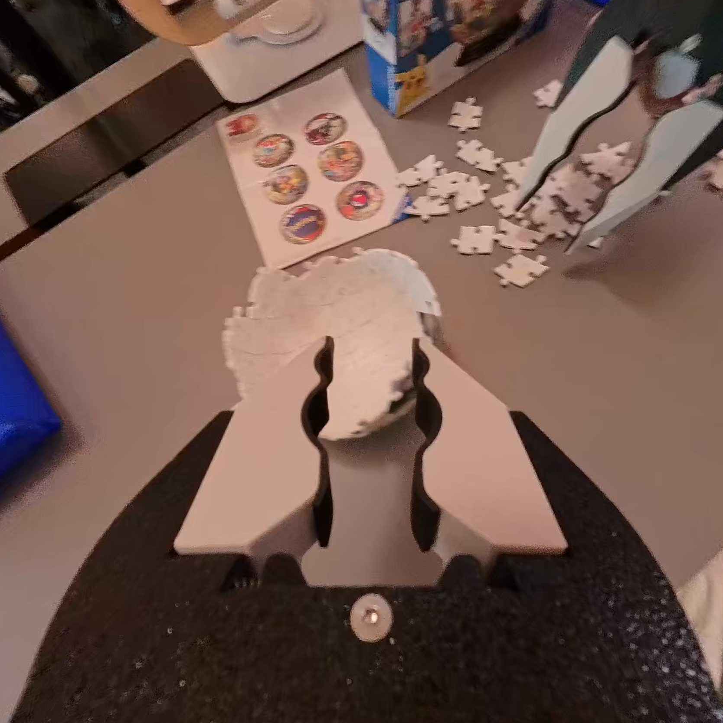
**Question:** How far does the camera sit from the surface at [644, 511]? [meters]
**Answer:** 0.226

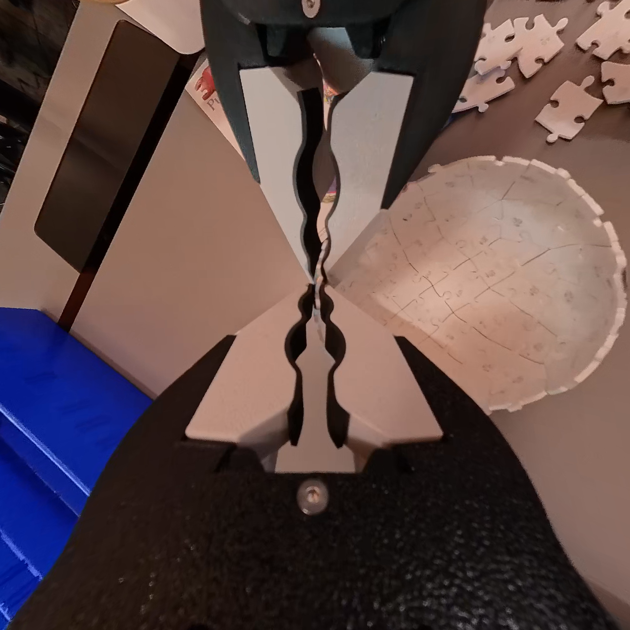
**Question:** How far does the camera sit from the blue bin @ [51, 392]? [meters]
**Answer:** 0.222

